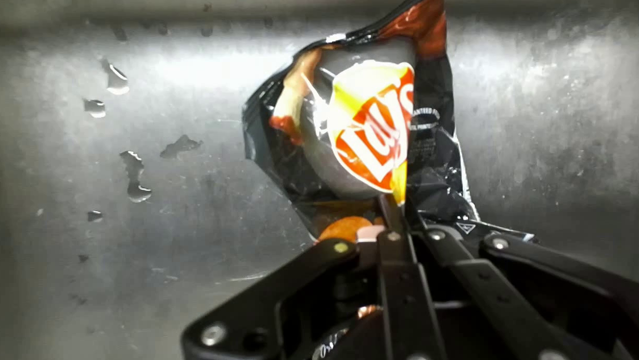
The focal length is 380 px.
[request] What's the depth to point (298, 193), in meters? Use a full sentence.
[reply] From the lens, point (298, 193) is about 0.165 metres away.
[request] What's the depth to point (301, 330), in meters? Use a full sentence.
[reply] From the lens, point (301, 330) is about 0.105 metres away.
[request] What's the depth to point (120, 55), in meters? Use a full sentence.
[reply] From the lens, point (120, 55) is about 0.230 metres away.
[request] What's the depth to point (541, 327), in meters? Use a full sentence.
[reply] From the lens, point (541, 327) is about 0.078 metres away.
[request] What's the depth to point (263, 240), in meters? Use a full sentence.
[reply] From the lens, point (263, 240) is about 0.245 metres away.
